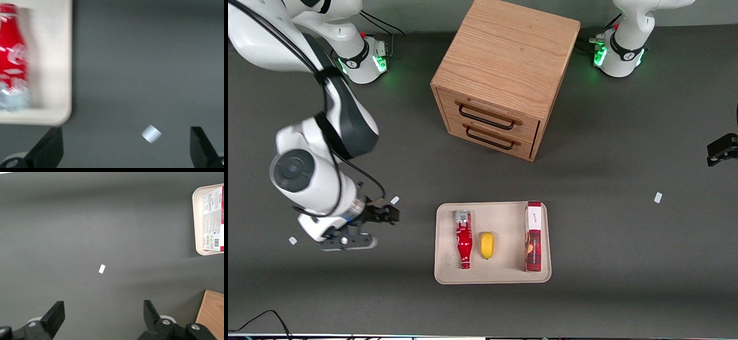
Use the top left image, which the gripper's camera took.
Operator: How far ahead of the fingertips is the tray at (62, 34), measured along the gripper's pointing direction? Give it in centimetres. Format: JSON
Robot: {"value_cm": 26.3}
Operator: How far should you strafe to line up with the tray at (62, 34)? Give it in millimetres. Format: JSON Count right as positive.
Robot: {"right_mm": -134}
